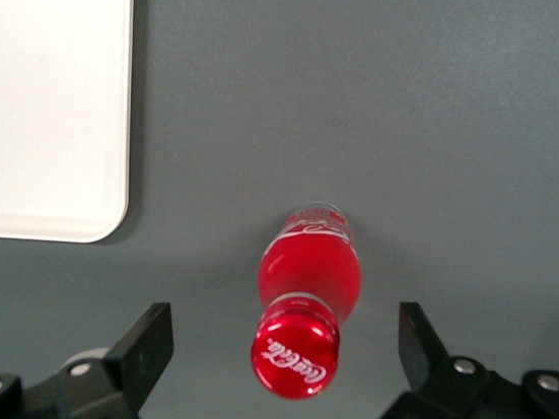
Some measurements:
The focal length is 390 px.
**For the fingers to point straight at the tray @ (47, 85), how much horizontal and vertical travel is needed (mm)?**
left: 189 millimetres, up: 103 millimetres

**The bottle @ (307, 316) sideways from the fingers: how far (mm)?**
right: 11 millimetres

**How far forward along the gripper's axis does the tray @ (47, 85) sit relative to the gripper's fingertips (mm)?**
around 155 millimetres

